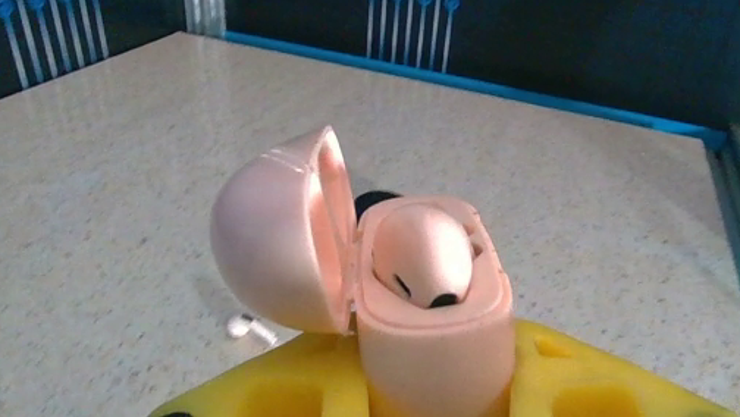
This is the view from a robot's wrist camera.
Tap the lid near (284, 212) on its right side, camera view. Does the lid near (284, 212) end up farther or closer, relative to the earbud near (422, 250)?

Farther.

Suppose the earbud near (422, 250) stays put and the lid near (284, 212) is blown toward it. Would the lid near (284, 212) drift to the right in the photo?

Yes.

